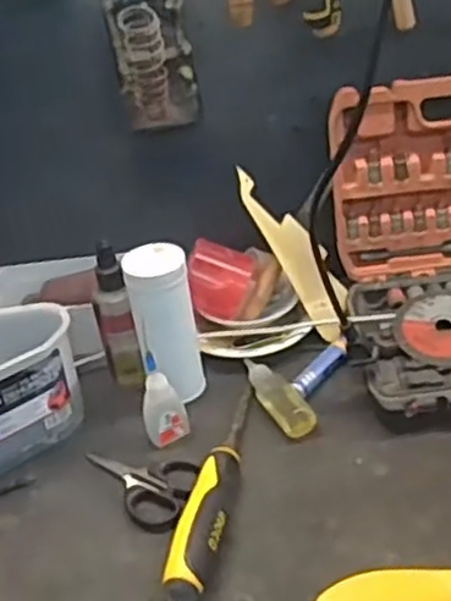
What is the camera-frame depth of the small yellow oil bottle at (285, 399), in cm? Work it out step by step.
Edge pixels: (247, 359), (308, 434)
True size across the view: about 8.4 cm
Size in the image = sqrt((308 - 247)^2 + (434 - 359)^2) = 97 px
Focal length: about 810 px
Distance = focal length * true size / size in the image = 810 * 8.4 / 97 = 70.1 cm
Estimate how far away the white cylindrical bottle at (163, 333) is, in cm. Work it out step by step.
Edge pixels: (158, 242), (185, 404)
True size across the view: about 13.8 cm
Size in the image = sqrt((185 - 158)^2 + (404 - 242)^2) = 164 px
Distance = focal length * true size / size in the image = 810 * 13.8 / 164 = 68.2 cm
